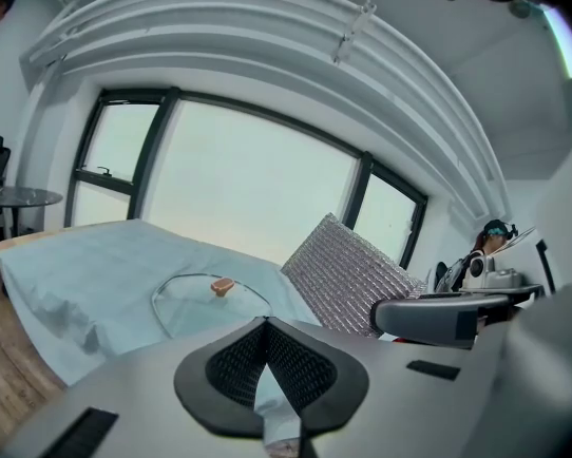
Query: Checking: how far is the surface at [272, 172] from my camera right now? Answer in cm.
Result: 121.8 cm
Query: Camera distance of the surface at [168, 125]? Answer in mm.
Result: 985 mm
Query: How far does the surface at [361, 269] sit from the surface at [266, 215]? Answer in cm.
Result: 113.4 cm
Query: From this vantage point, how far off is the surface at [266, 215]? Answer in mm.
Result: 1244 mm
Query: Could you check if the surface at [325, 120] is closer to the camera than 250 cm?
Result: yes
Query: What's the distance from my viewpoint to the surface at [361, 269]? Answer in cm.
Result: 14.2 cm
